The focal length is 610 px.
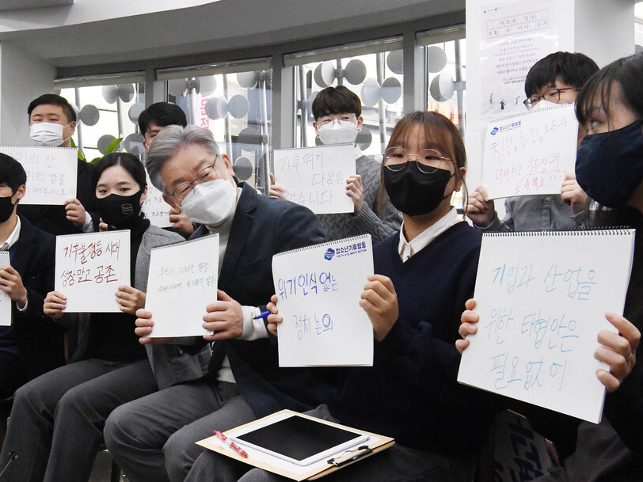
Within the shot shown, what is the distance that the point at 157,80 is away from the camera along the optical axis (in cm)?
567

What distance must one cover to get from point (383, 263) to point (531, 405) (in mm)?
542

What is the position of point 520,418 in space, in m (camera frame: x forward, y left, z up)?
(1.53, -0.49, -0.44)

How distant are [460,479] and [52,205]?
266 centimetres

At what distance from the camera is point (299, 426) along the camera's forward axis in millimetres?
1624

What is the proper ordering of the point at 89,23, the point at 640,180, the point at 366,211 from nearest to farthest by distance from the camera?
the point at 640,180
the point at 366,211
the point at 89,23

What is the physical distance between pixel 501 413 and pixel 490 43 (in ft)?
7.76

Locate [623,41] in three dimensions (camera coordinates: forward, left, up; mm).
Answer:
(3437, -1665, 1101)

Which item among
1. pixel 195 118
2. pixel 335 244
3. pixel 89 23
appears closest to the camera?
pixel 335 244

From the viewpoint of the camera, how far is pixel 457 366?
143 cm

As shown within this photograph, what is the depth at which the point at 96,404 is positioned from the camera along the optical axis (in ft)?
7.34

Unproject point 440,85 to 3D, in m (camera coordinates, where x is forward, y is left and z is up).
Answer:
(4.57, -0.88, 1.15)

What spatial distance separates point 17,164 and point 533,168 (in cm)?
222

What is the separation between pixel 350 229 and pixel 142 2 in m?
2.82

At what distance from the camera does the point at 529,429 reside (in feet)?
4.93

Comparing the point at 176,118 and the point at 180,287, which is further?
the point at 176,118

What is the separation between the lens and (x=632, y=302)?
118 cm

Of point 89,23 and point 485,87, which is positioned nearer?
point 485,87

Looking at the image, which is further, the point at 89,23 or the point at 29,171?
the point at 89,23

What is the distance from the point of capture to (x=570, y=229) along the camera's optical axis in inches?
45.9

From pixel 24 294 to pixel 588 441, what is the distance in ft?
7.10

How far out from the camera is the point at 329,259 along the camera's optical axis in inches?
63.3

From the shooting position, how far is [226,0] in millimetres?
4207
